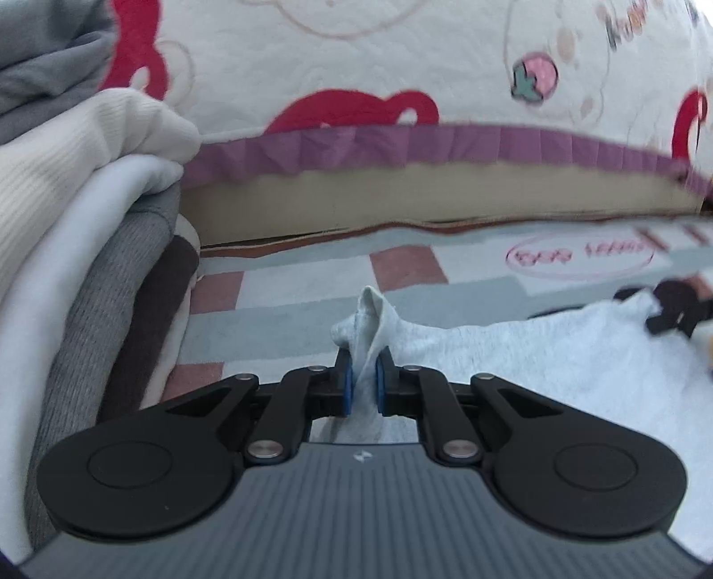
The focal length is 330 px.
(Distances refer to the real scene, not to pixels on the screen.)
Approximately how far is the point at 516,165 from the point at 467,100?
4.12 inches

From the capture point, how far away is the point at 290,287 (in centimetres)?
32.6

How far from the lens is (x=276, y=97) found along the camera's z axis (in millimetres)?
279

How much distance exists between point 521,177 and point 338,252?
0.810 ft

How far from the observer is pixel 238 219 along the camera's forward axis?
35.5cm

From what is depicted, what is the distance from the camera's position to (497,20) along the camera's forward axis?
266 millimetres

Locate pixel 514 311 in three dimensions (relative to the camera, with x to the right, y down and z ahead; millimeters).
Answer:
(143, 23, 285)

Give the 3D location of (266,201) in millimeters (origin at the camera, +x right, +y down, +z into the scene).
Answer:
(-101, -92, 344)

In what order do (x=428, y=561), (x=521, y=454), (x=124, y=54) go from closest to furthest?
(x=428, y=561), (x=521, y=454), (x=124, y=54)

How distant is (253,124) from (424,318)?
0.24 m

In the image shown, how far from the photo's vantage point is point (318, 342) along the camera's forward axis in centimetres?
27.2

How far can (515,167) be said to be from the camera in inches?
14.18

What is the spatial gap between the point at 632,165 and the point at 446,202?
0.36 metres

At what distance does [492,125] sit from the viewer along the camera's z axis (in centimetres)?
32.9

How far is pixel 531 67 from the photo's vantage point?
298mm

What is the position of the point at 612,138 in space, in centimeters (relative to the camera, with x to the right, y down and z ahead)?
(37.9, -22.2, 35.7)

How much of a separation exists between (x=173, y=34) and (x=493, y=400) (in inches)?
15.16

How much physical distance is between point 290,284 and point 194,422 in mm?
268

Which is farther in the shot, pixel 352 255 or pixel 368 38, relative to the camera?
pixel 352 255

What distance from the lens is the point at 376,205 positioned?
1.175 feet

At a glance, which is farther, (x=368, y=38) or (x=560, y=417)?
(x=368, y=38)

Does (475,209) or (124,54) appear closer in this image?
(124,54)

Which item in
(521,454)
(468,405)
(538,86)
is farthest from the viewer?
(538,86)
